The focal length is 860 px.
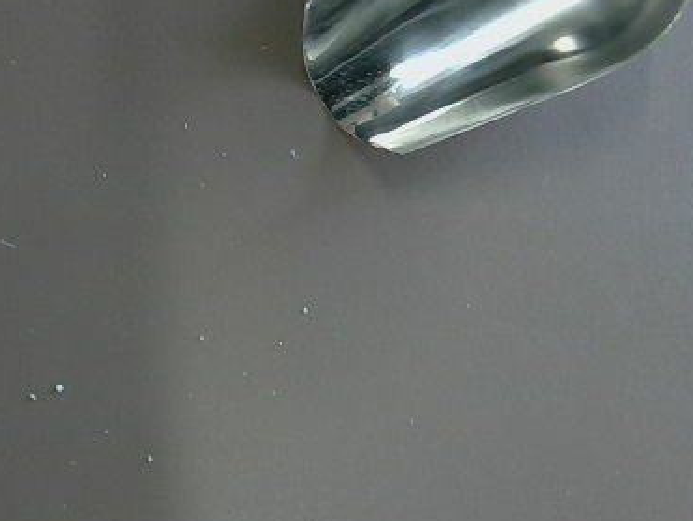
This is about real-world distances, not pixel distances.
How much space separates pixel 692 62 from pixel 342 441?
207 millimetres

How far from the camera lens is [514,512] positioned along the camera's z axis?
1.183 ft

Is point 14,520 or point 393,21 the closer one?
point 393,21

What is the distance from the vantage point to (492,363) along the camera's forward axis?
35.5cm

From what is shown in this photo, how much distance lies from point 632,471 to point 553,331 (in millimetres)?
66

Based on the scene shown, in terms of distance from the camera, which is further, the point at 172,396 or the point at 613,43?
the point at 172,396

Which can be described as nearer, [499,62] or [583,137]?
[499,62]

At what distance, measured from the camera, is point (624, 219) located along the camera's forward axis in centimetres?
35.6

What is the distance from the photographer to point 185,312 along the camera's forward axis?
1.125ft

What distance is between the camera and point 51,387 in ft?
1.116

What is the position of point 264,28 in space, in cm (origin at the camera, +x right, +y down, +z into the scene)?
(-3.3, -9.2, 33.8)

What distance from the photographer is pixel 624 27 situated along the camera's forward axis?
317mm

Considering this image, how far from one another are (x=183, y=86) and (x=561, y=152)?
15.3 centimetres

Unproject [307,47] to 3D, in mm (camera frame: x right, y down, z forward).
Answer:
(-15, -83, 331)

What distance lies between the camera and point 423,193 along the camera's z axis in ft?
1.142

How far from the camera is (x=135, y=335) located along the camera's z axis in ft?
1.121

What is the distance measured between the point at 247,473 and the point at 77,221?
0.122 m

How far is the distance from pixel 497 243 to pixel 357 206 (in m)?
0.058

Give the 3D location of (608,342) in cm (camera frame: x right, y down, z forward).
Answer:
(10.5, 3.3, 35.9)

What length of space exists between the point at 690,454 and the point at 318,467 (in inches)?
5.96

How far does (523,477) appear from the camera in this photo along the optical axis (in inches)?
14.17
